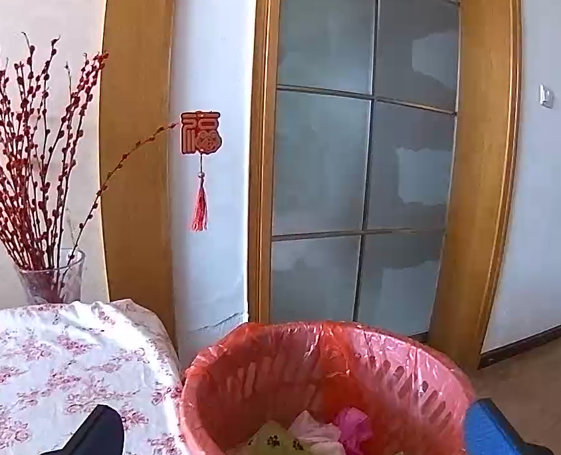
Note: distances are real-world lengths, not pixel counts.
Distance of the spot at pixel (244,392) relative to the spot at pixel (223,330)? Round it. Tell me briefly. Roughly 67 cm.
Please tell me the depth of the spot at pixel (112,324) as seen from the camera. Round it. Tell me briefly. Depth: 47 cm.
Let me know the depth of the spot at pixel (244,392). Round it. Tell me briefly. 43 cm or so.
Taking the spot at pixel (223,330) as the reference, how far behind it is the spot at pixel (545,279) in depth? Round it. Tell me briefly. 59 cm more distance.
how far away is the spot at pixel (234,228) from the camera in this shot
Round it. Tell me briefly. Approximately 103 cm.
